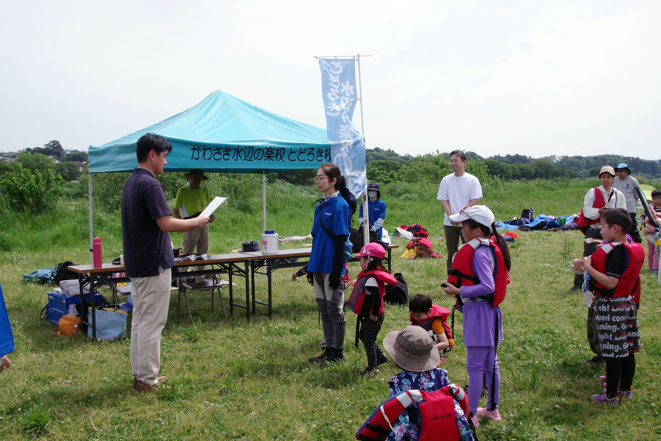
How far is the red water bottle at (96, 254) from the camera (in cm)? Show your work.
Endpoints: (96, 237), (97, 267)
Physical span ≈ 32.4 cm
Apparent span = sqrt((97 - 96)^2 + (267 - 237)^2) = 30 px
Focal length ≈ 450 px
Distance = focal length * physical span / apparent span = 450 * 32.4 / 30 = 486.0 cm
